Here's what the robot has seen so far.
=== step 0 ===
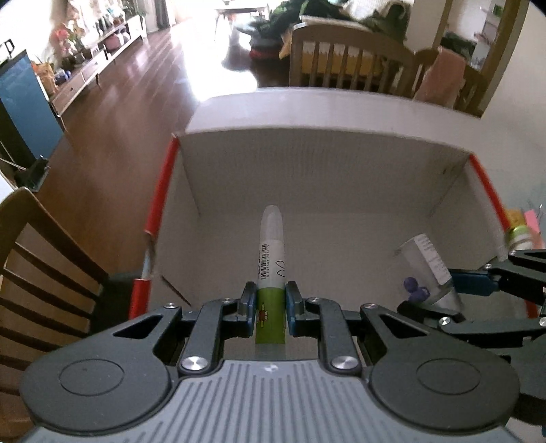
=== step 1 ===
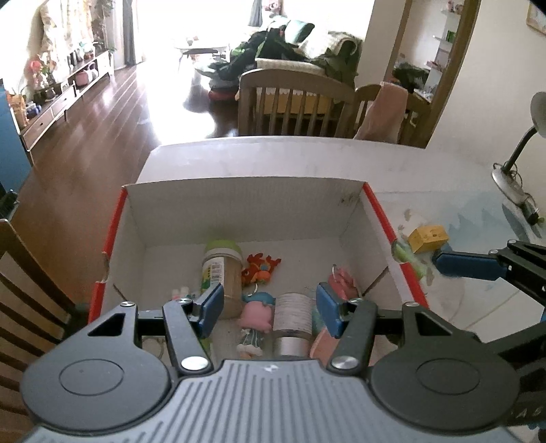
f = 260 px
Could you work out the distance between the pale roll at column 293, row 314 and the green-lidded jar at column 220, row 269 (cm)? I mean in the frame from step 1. About 8.6cm.
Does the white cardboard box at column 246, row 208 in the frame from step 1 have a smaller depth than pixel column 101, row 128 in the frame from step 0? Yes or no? Yes.
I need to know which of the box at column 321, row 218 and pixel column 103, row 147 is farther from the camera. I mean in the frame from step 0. Pixel column 103, row 147.
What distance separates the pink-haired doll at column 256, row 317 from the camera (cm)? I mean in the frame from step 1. About 24.5cm.
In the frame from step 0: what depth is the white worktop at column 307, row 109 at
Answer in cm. About 37.9cm.
